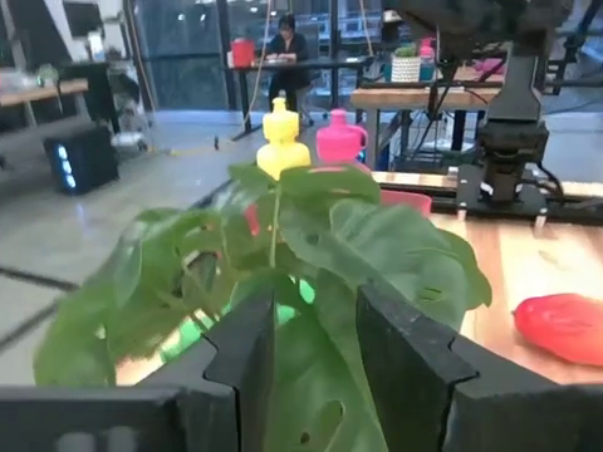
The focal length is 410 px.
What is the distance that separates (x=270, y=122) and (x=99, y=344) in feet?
1.426

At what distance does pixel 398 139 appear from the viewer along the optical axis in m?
2.917

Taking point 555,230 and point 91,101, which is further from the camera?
point 91,101

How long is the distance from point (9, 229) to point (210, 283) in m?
3.460

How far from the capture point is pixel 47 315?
1.899 meters

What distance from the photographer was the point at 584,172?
285.0 cm

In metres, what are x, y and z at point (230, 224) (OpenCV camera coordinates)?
(-0.027, -0.001, 0.150)

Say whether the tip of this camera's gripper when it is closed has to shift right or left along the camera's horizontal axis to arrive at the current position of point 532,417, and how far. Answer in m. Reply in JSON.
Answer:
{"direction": "right", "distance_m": 0.020}

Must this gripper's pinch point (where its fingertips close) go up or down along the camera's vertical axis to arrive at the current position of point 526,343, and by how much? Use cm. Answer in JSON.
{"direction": "down", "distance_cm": 9.2}

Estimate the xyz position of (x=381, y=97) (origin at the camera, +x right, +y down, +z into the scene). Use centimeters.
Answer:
(35.7, -58.2, 185.9)

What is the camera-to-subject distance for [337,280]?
12.5 centimetres

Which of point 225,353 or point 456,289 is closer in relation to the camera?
point 225,353

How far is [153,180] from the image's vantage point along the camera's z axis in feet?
12.296

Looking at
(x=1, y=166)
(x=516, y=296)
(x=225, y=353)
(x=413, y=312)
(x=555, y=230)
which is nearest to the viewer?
(x=225, y=353)

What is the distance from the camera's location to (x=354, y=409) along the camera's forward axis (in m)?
0.116

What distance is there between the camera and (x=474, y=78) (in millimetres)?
1808

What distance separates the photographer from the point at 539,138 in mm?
571

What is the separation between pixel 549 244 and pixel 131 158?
448.5 centimetres

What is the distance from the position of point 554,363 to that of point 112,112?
5.069 m

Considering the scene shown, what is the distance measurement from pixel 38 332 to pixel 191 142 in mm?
3398

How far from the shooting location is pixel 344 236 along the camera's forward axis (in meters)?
0.140

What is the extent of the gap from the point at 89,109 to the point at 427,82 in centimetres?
358.7

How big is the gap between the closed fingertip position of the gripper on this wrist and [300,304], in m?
0.017

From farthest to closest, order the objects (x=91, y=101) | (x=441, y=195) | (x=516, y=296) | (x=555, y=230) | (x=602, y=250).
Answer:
(x=91, y=101)
(x=441, y=195)
(x=555, y=230)
(x=602, y=250)
(x=516, y=296)

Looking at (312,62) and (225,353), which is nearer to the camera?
(225,353)

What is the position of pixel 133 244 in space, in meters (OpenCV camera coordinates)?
(-0.060, 0.006, 0.141)

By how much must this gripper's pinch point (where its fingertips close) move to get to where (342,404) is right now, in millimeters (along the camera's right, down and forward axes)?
(7, 31, 6)
